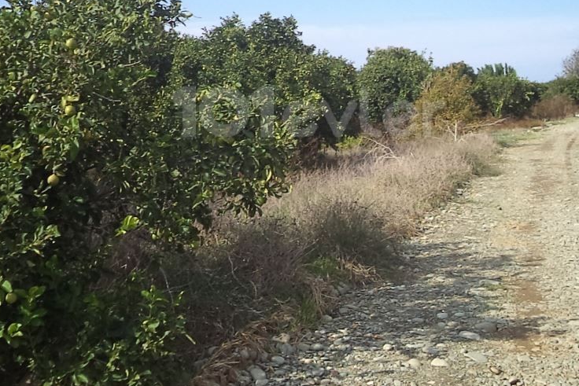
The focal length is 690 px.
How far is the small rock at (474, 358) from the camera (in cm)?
466.4
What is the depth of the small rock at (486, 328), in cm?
524.6
